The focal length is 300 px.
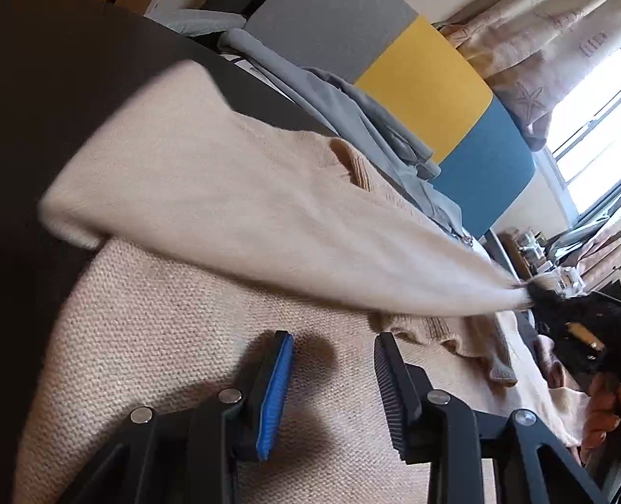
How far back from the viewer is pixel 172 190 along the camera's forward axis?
0.121 m

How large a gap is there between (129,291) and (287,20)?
2.896 ft

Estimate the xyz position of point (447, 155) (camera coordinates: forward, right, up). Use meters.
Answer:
(0.868, 0.443, 0.320)

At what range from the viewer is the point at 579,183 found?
3.874 feet

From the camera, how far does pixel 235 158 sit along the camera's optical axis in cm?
16.6

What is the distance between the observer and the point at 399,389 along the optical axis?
0.081 metres

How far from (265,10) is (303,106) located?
40.1cm

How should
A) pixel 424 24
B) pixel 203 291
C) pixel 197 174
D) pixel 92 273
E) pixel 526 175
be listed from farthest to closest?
1. pixel 526 175
2. pixel 424 24
3. pixel 197 174
4. pixel 203 291
5. pixel 92 273

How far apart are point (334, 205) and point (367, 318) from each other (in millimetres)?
76

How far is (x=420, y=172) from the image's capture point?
856 millimetres

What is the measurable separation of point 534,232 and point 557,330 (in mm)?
1562

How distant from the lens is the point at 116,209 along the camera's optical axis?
3.83 inches

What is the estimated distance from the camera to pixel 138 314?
0.089 meters

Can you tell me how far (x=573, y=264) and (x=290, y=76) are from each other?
1.822 m

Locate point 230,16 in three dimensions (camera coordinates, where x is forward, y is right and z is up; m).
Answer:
(0.580, -0.224, 0.615)

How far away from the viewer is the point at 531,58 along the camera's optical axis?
26.35 inches

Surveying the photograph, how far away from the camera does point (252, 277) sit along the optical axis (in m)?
0.126

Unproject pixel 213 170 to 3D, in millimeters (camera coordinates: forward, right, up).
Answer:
(148, -51, 43)

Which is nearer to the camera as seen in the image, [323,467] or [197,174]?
[323,467]

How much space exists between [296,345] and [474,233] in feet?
3.660

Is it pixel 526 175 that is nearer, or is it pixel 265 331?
pixel 265 331

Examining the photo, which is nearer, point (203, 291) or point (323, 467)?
point (323, 467)

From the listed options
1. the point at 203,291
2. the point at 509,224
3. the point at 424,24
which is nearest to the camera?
the point at 203,291
